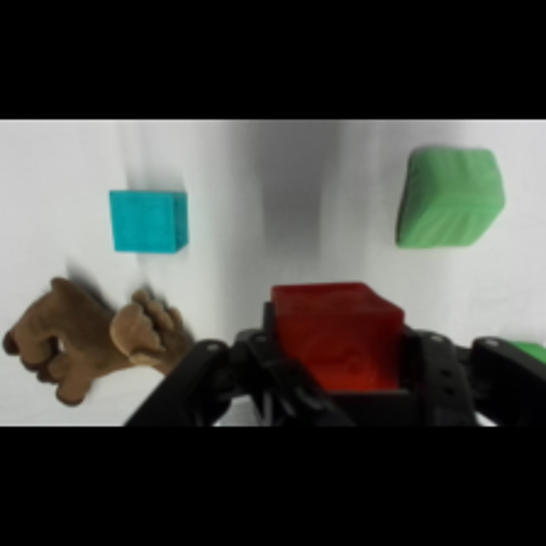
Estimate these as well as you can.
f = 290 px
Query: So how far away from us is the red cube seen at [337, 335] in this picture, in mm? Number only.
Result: 126
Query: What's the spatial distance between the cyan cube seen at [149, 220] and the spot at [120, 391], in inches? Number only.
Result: 9.3
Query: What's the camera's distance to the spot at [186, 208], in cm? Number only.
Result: 30.7
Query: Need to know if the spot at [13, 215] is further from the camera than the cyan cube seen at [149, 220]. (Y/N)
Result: Y
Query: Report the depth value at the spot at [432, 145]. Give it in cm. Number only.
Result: 29.9
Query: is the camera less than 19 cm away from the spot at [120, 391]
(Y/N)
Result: N
